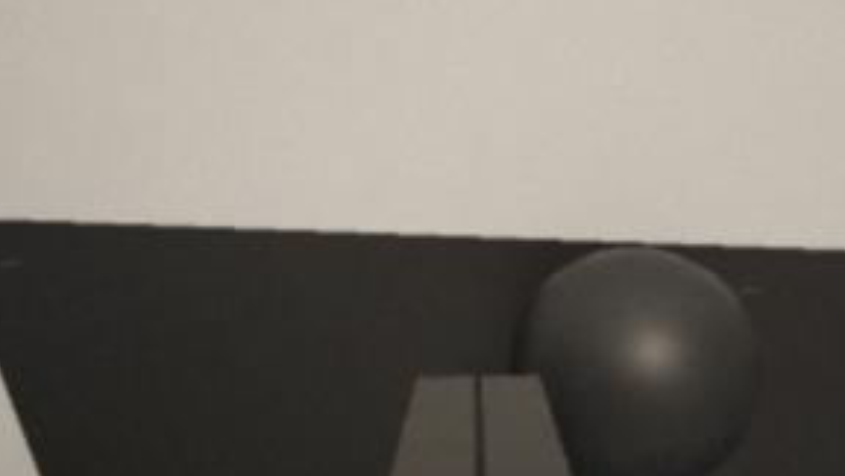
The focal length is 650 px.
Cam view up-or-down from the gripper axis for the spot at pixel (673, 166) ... Up.
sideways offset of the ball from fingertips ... Right by 0.035 m.
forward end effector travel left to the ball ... 0.028 m.
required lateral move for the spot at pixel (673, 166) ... Right.
